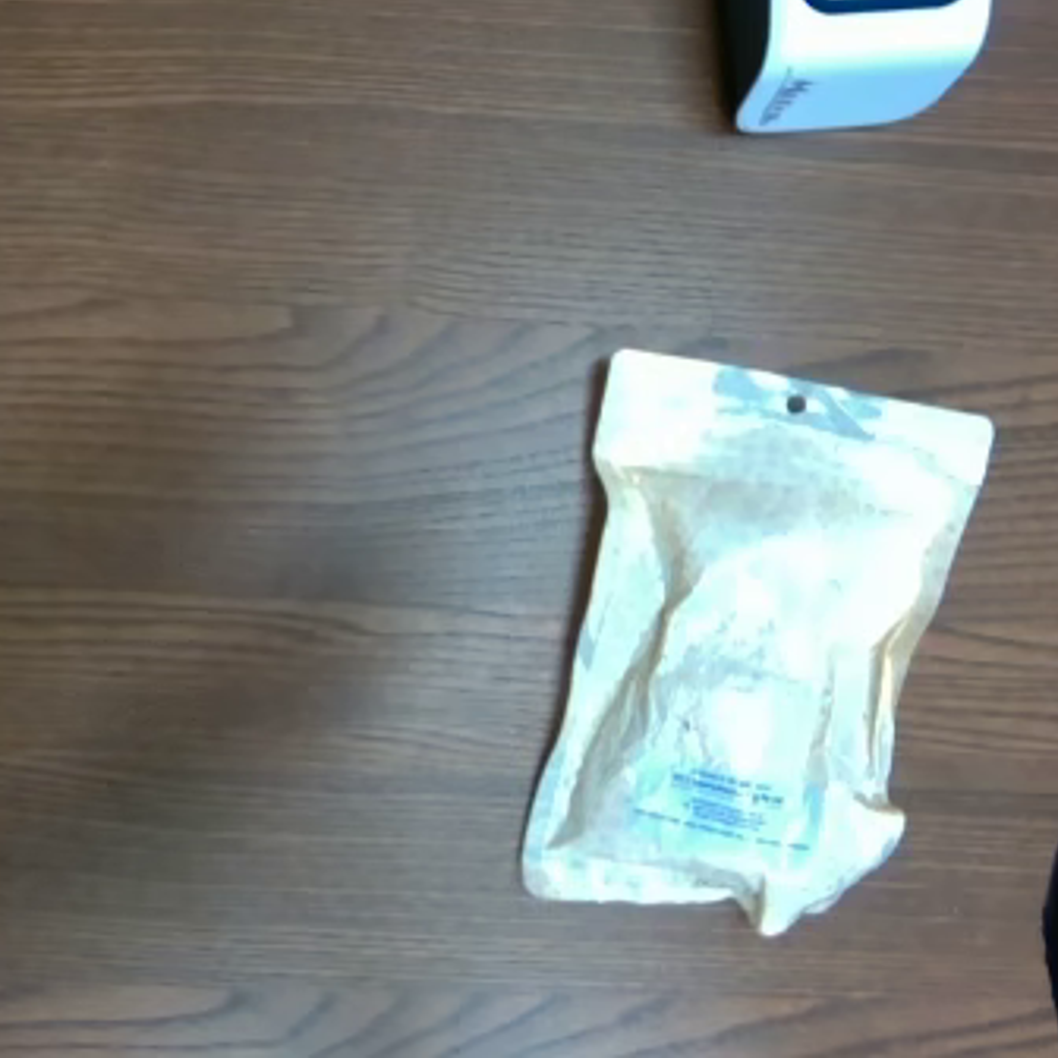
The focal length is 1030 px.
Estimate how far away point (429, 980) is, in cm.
42.8
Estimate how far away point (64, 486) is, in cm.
42.5
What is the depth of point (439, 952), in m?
0.43
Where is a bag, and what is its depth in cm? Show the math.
Pixel: (791, 486)
Edge pixels: (712, 898), (803, 383)
Apparent size = sqrt((803 - 712)^2 + (898 - 383)^2) = 523 px
Actual size: about 21.6 cm
Distance from the camera = focal length * actual size / apparent size = 1030 * 21.6 / 523 = 42.5 cm
